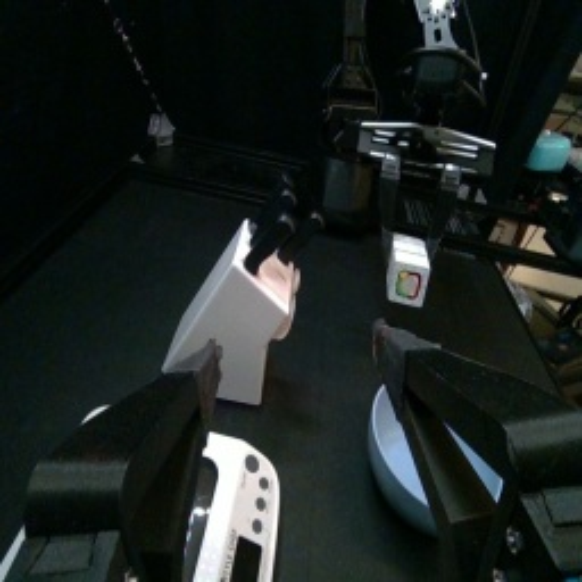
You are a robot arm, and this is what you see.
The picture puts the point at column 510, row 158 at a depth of 80.5 centimetres.
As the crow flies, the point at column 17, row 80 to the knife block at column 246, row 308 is 42.7 centimetres.
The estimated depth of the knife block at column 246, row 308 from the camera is 35.6 centimetres.
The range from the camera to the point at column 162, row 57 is 83.8 centimetres.
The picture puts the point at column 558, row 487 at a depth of 7.2 centimetres.
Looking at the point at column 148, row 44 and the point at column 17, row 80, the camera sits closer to the point at column 17, row 80.
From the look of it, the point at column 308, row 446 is 39.7 centimetres from the camera.
